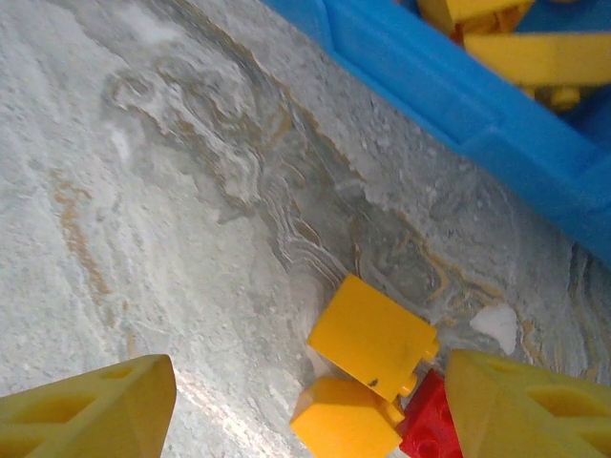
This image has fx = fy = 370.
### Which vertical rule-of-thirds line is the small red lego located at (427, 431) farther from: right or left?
left

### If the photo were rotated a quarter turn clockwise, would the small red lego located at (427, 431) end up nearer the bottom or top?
bottom

